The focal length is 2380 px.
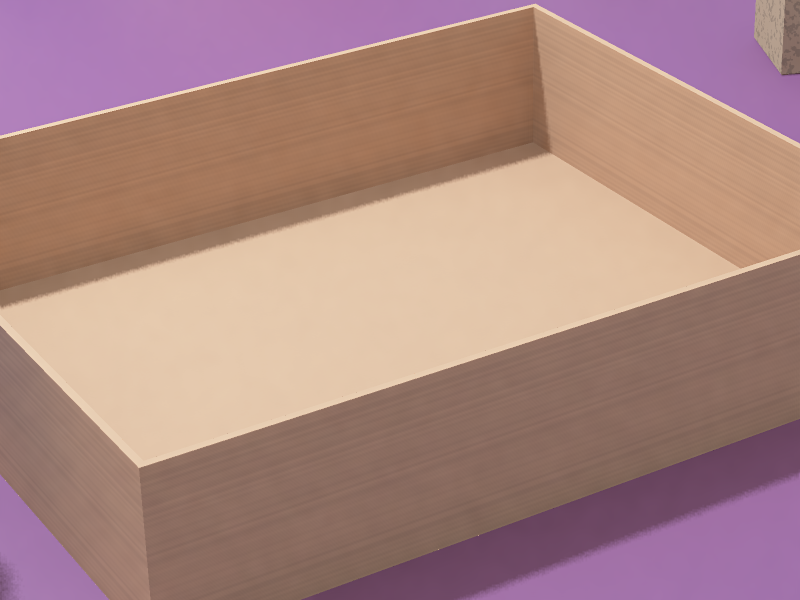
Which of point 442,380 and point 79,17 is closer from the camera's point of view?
point 442,380

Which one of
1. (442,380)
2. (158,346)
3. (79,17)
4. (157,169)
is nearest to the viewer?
(442,380)

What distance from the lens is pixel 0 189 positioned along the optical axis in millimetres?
890

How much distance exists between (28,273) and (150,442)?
13.3 cm

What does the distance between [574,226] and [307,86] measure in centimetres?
12.0

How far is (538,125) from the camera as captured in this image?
1009 millimetres

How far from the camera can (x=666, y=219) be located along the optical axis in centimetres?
94.4

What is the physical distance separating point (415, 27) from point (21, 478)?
435 millimetres

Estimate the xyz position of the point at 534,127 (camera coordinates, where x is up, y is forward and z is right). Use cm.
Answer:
(7.3, 101.2, 5.7)

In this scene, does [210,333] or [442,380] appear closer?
[442,380]

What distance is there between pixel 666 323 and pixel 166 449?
0.17 metres

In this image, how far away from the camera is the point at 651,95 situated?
36.60 inches

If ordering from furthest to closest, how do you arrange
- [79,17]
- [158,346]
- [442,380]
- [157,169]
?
1. [79,17]
2. [157,169]
3. [158,346]
4. [442,380]

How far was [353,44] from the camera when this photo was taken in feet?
3.70

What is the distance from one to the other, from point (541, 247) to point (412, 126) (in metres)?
0.09

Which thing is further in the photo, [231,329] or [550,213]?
[550,213]

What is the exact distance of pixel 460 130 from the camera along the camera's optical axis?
99.3 cm

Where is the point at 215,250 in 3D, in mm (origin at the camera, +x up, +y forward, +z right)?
(19, 932, -72)

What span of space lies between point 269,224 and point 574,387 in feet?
0.77

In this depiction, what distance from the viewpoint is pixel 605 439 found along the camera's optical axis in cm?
77.0

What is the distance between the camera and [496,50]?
98.6 cm

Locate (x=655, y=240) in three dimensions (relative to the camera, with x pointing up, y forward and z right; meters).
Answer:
(0.023, 0.931, 0.100)

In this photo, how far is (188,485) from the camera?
68.7cm
